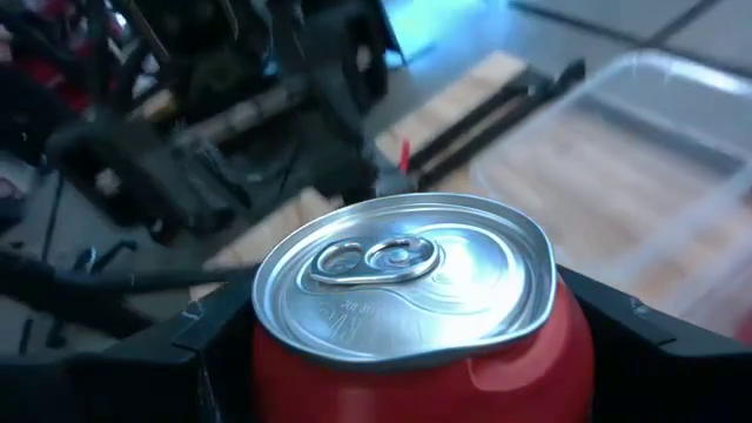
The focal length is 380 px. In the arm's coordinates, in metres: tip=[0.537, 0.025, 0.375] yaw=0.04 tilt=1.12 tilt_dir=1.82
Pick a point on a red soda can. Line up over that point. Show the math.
Red soda can: at (404, 293)
Where the gripper would land: (411, 275)
Error right in the image ≈ 0.006 m
Error up in the image ≈ -0.020 m
Image right, in the arm's axes = (cos(yaw), sin(yaw)) = (cos(0.04), sin(0.04)) = (0.999, 0.040)
Image up, in the arm's axes = (-sin(yaw), cos(yaw)) = (-0.040, 0.999)
Move = error right × image right + error up × image up = 0.006 × (0.999, 0.040) + (-0.020) × (-0.040, 0.999) = (0.007, -0.020) m
Goal = tip + move = (0.537, 0.025) + (0.007, -0.020) = (0.544, 0.005) m
Distance to move = √(0.007² + (-0.020)²) = 0.021 m
Lined up before the move (within 0.02 m)? 0.021 ≥ 0.02, so no
